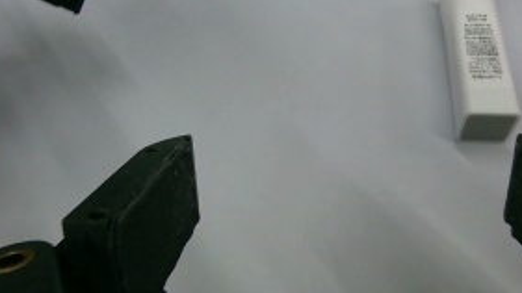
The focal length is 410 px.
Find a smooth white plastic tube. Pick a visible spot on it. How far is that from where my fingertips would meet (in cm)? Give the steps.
Where the fingertips would meet: pixel (347, 153), depth ≈ 11.2 cm
Smooth white plastic tube: pixel (487, 112), depth ≈ 14.3 cm
Forward = object depth − fingertip depth = 14.3 − 11.2 = 3.1 cm
Right of the fingertips ≈ 5.2 cm
Down from the fingertips ≈ -1.3 cm
Distance = √(forward² + right² + down²) = √(3.1² + 5.2² + (-1.3)²) = 6.2 cm
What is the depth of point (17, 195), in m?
0.164
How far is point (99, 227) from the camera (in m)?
0.060
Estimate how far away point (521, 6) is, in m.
0.201
